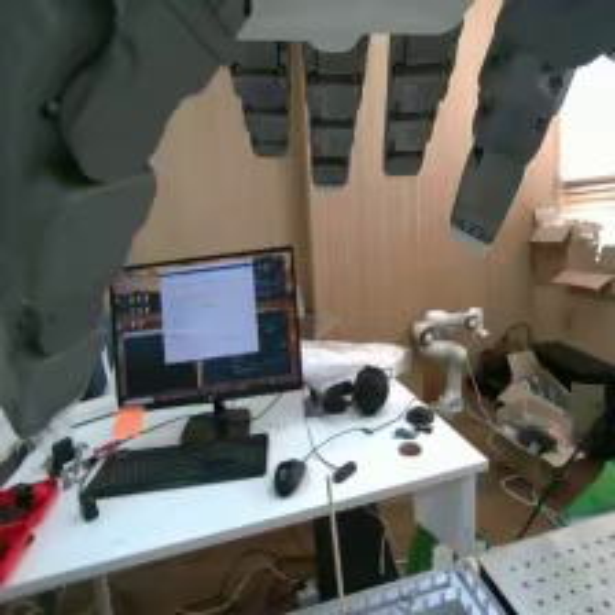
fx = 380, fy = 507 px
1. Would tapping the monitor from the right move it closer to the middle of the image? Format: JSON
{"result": "no"}
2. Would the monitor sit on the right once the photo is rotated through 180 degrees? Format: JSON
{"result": "yes"}
